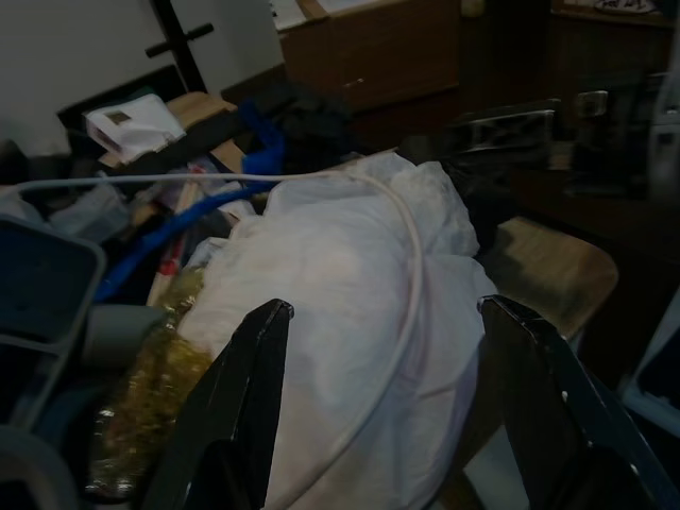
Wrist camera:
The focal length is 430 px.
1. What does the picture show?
A dim, cluttered space with a large crumpled white bag-like object between two dark gripper jaws, a pale cable lying over it, and assorted items around it.
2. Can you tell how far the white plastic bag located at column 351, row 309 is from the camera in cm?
The white plastic bag located at column 351, row 309 has a depth from the camera of 14.4 centimeters.
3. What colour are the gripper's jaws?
Black
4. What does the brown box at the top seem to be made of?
It seems to be made of cardboard.
